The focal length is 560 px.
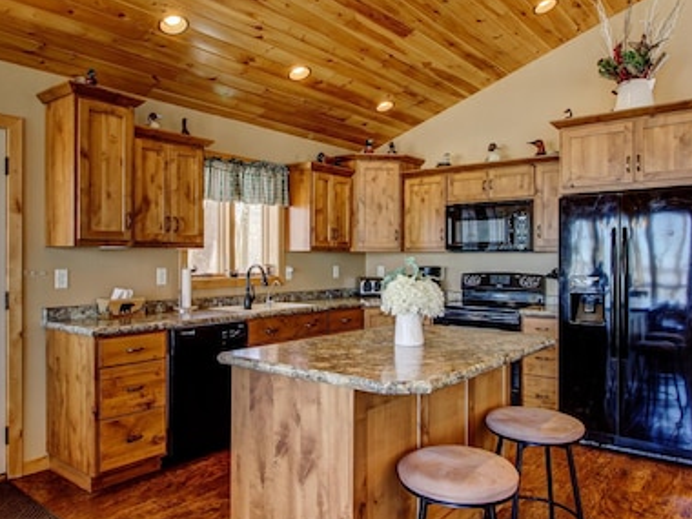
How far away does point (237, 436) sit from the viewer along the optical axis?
2.26m

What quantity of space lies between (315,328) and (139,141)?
196 cm

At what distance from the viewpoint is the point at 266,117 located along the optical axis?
187 inches

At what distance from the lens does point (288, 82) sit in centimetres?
426

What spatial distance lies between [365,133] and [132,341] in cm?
324

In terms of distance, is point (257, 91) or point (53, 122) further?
point (257, 91)

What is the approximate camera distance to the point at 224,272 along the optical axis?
4.67 metres

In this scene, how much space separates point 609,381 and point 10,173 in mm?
4018

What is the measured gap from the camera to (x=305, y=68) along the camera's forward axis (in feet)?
13.5

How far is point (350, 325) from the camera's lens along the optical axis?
196 inches

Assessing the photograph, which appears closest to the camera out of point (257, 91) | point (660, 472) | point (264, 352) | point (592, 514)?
point (264, 352)

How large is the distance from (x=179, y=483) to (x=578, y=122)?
3526mm

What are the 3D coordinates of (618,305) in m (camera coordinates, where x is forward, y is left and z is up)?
(3.76, -1.81, -0.30)

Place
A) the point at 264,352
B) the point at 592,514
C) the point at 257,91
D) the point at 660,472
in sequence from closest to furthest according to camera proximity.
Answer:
the point at 264,352 → the point at 592,514 → the point at 660,472 → the point at 257,91

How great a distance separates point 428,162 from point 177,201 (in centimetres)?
274

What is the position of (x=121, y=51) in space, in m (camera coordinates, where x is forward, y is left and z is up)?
(3.40, 1.37, 1.26)

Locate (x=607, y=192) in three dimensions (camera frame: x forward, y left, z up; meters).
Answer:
(3.85, -1.77, 0.46)

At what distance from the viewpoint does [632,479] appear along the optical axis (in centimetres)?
336

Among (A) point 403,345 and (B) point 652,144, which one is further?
(B) point 652,144

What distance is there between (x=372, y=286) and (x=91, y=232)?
298 cm

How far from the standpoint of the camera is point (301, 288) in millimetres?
5246

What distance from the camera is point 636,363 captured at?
3.71m

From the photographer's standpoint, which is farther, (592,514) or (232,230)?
(232,230)
